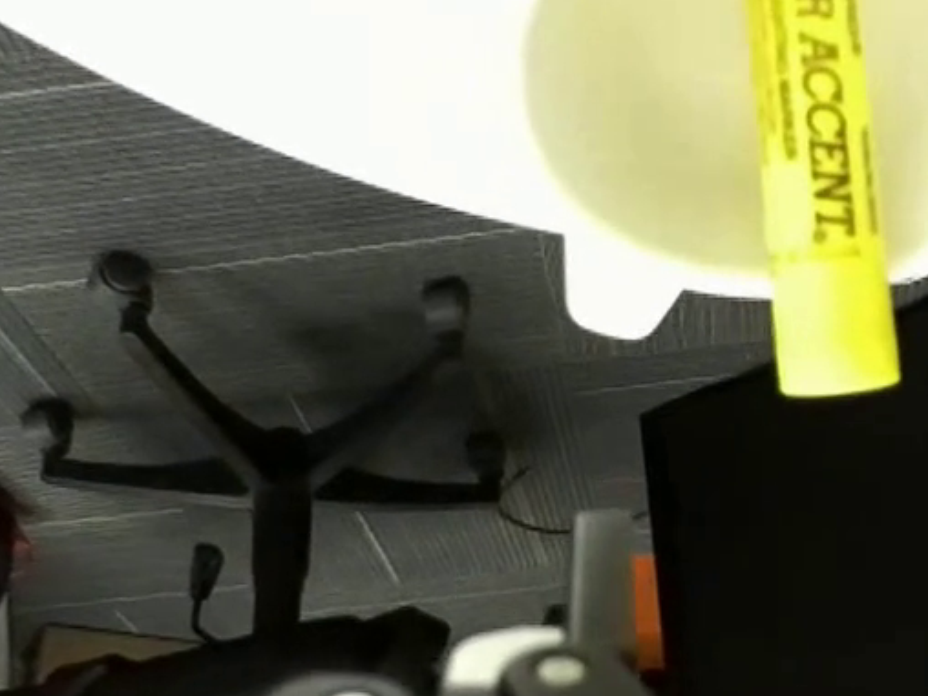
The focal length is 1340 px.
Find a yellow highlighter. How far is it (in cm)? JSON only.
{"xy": [815, 90], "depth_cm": 18.4}
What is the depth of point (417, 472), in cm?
196.5
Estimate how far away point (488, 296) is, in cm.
163.1
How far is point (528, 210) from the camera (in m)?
0.330
